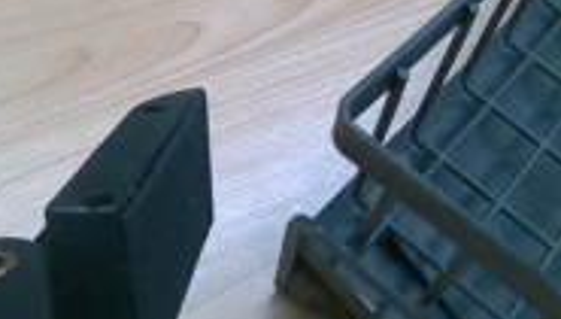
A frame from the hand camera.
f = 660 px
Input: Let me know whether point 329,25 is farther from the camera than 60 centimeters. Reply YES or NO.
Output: NO
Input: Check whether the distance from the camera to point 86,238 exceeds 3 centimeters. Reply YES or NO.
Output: YES
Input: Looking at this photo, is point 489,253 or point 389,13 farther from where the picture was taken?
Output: point 389,13
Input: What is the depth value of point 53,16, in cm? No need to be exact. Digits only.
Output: 25
